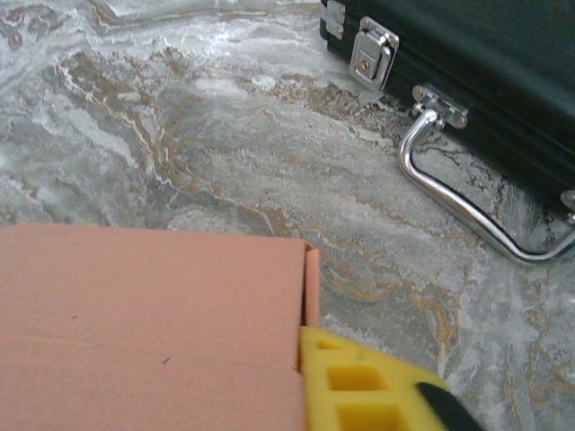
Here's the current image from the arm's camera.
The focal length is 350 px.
[request] In this image, how far are the gripper's fingertips from the black case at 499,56 (metres)?
[reply] 0.164
[request] Per the end effector's camera, does it need to go up or down to point at the silver latch at 375,45?
[reply] up
[request] Does the metal handle lie on the left-hand or right-hand side of the gripper?
[reply] right
[request] Should the end effector go left or right so it's aligned with the silver latch at 375,45?
[reply] right
[request] What's the approach-axis offset to the silver latch at 375,45 from the fingertips (metres)?
[reply] 0.147
[request] How much more forward travel do the fingers need to be level with the metal handle (metres)?
[reply] 0.104
